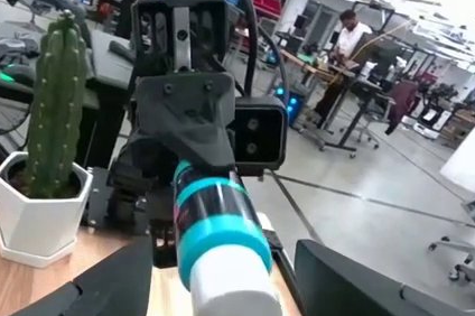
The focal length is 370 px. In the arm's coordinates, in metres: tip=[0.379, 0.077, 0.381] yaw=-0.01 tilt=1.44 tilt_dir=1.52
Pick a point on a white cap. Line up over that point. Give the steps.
White cap: at (236, 304)
Spot straight below the gripper: (215, 273)
Offset right in the picture ≈ 0.007 m
Offset up in the picture ≈ -0.009 m
Picture right, in the arm's axes = (cos(yaw), sin(yaw)) = (cos(-0.01), sin(-0.01)) = (1.000, -0.010)
Picture up, in the arm's axes = (-sin(yaw), cos(yaw)) = (0.010, 1.000)
Move = offset right · picture right + offset up · picture up = 0.007 · (1.000, -0.010) + (-0.009) · (0.010, 1.000) = (0.007, -0.009) m
Goal = tip + move = (0.379, 0.077) + (0.007, -0.009) = (0.386, 0.068) m
Distance to move = √(0.007² + (-0.009)²) = 0.011 m
Lined up to begin with (within 0.02 m)? 0.011 < 0.02, so yes
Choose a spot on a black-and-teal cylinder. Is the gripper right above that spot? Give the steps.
Black-and-teal cylinder: at (216, 221)
Spot straight below the gripper: (215, 273)
Offset right in the picture ≈ 0.000 m
Offset up in the picture ≈ 0.023 m
Picture right, in the arm's axes = (cos(yaw), sin(yaw)) = (cos(-0.01), sin(-0.01)) = (1.000, -0.010)
Picture up, in the arm's axes = (-sin(yaw), cos(yaw)) = (0.010, 1.000)
Move = offset right · picture right + offset up · picture up = 0.000 · (1.000, -0.010) + 0.023 · (0.010, 1.000) = (0.000, 0.023) m
Goal = tip + move = (0.379, 0.077) + (0.000, 0.023) = (0.379, 0.100) m
Distance to move = √(0.000² + 0.023²) = 0.023 m
Lined up (within 0.02 m)? 0.023 ≥ 0.02, so no
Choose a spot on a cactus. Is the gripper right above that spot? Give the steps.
Cactus: at (57, 108)
Spot straight below the gripper: (215, 273)
Offset right in the picture ≈ -0.155 m
Offset up in the picture ≈ 0.379 m
Picture right, in the arm's axes = (cos(yaw), sin(yaw)) = (cos(-0.01), sin(-0.01)) = (1.000, -0.010)
Picture up, in the arm's axes = (-sin(yaw), cos(yaw)) = (0.010, 1.000)
Move = offset right · picture right + offset up · picture up = -0.155 · (1.000, -0.010) + 0.379 · (0.010, 1.000) = (-0.151, 0.381) m
Goal = tip + move = (0.379, 0.077) + (-0.151, 0.381) = (0.228, 0.458) m
Distance to move = √((-0.151)² + 0.381²) = 0.410 m
Lined up (within 0.02 m)? 0.410 ≥ 0.02, so no
